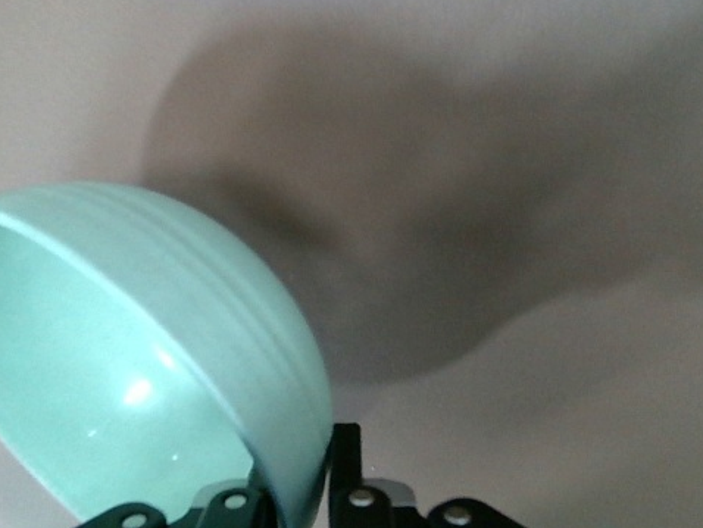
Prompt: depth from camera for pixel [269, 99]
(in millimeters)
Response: 179 millimeters

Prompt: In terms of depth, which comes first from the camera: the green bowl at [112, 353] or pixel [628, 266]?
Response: pixel [628, 266]

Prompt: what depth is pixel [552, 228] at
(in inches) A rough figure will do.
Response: 7 inches

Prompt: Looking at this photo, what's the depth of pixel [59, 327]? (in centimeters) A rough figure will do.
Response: 18 centimeters

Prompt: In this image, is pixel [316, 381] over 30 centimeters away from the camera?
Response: no

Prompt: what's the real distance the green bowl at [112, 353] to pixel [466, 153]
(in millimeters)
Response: 135 millimeters

